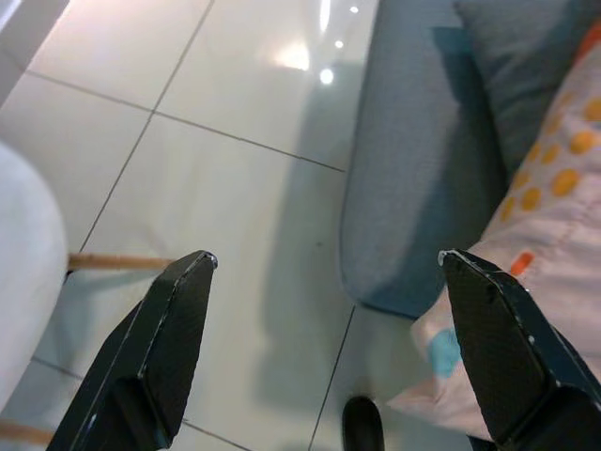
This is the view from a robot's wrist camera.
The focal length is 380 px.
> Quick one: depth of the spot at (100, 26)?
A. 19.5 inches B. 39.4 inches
B. 39.4 inches
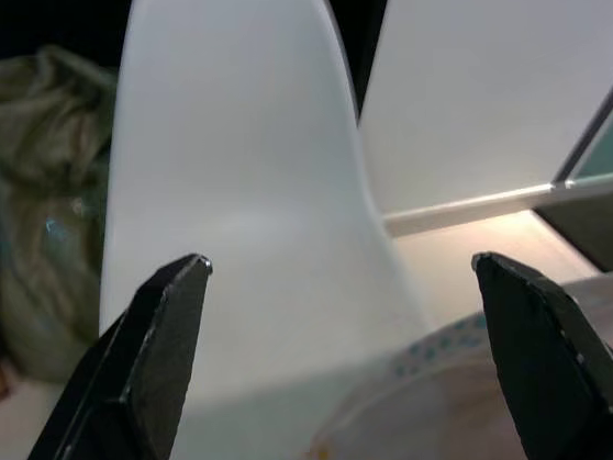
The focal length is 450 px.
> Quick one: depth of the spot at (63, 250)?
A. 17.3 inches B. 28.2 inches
B. 28.2 inches
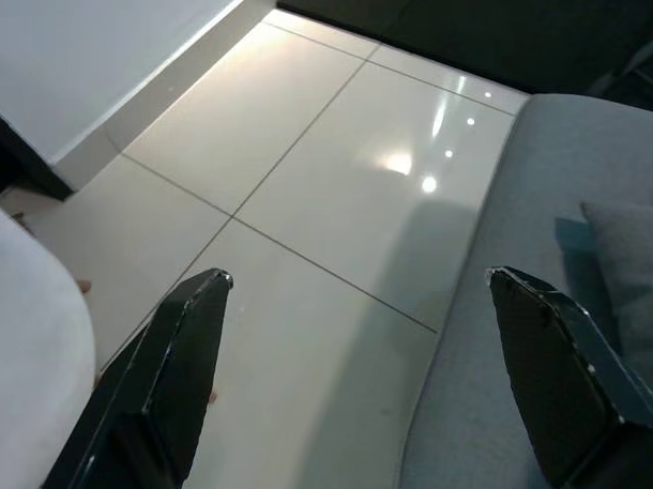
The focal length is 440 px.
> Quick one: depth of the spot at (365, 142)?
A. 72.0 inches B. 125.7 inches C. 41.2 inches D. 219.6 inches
C. 41.2 inches
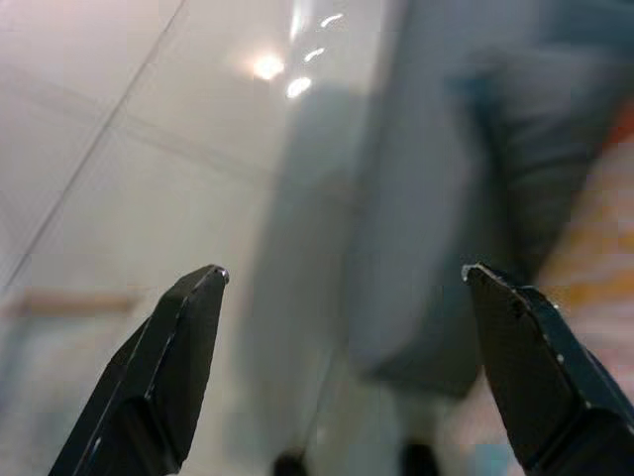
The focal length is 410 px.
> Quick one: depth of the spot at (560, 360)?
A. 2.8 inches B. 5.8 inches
A. 2.8 inches
